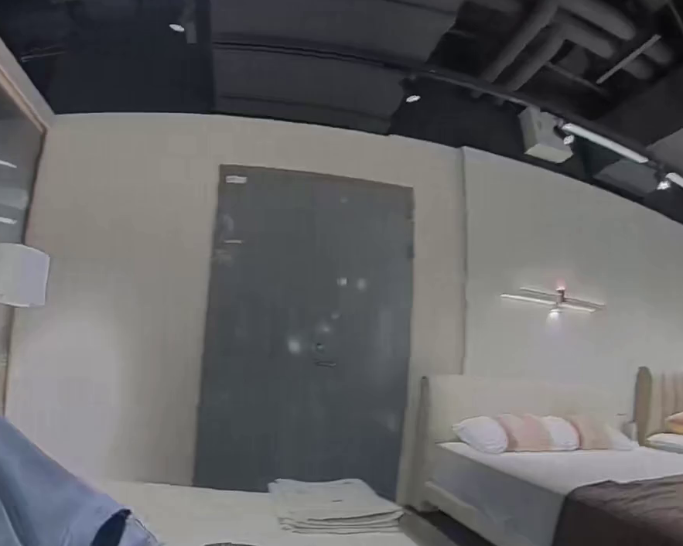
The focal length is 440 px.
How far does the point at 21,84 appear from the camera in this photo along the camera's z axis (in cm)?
224.0

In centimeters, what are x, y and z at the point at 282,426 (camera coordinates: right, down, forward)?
(-37.1, 100.7, 274.8)

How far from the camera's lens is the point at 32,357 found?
7.849 ft

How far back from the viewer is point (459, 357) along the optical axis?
3170 mm

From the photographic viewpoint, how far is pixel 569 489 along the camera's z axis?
4.943 ft

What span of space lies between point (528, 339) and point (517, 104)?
217.2 cm

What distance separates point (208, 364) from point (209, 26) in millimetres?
2122

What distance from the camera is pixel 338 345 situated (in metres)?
2.97

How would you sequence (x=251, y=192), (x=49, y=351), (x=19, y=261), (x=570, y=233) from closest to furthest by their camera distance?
(x=19, y=261)
(x=49, y=351)
(x=251, y=192)
(x=570, y=233)

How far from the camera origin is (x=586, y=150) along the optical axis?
402.2cm

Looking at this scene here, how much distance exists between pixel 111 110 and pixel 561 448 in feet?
13.09

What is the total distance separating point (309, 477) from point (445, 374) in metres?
1.22

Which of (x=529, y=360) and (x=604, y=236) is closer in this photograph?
(x=529, y=360)

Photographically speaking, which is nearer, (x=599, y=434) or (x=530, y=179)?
(x=599, y=434)

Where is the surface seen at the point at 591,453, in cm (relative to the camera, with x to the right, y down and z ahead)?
(166.7, 104.0, 241.8)

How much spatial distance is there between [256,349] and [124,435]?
105.5cm

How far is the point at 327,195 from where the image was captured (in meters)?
3.19

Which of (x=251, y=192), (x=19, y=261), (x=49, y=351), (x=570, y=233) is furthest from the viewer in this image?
(x=570, y=233)

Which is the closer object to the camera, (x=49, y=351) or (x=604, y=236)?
(x=49, y=351)

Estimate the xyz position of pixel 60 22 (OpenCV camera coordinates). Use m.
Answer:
(-2.228, -2.348, 2.940)

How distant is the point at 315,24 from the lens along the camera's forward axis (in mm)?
2307

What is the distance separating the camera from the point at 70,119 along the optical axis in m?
2.87

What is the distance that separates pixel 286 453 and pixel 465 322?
1.61 metres
